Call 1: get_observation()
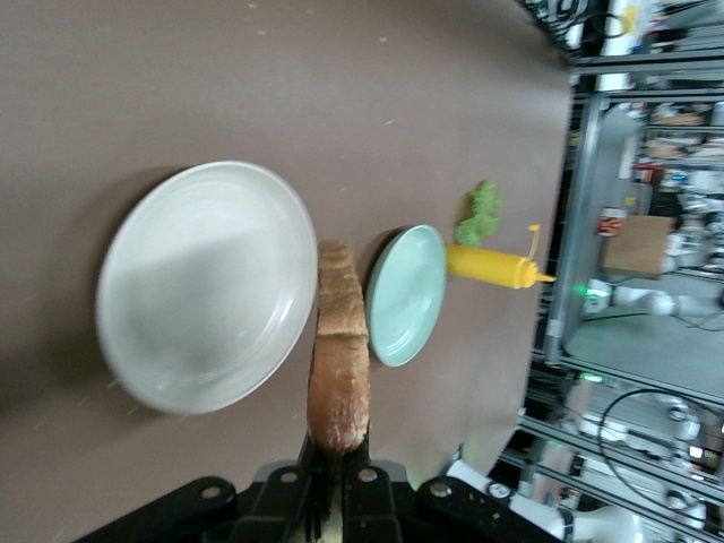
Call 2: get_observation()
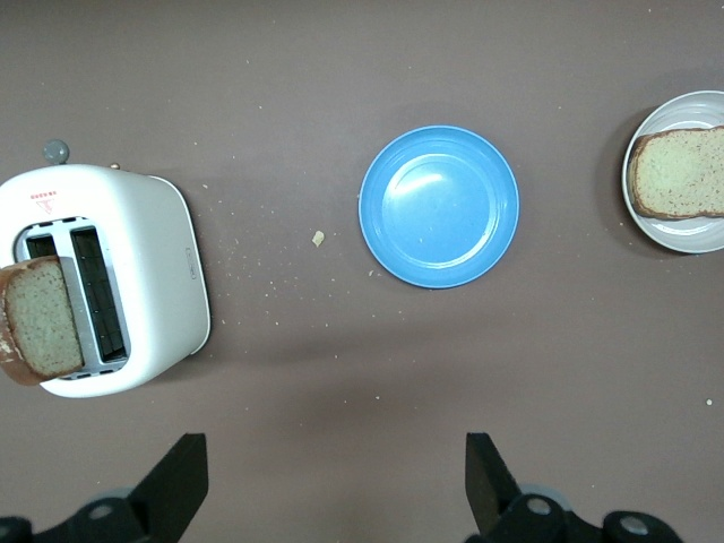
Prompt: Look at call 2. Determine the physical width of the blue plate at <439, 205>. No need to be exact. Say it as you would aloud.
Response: eight inches

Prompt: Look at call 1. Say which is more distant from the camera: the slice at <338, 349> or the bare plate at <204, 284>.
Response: the bare plate

